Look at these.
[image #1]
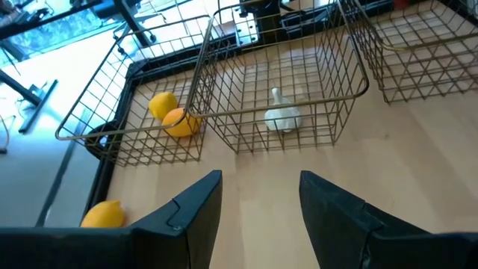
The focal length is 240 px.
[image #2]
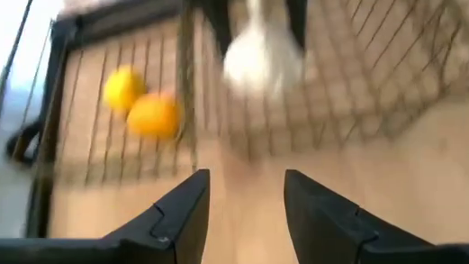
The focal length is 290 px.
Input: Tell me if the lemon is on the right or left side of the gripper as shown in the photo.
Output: Left
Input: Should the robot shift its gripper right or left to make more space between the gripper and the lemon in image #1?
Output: Right
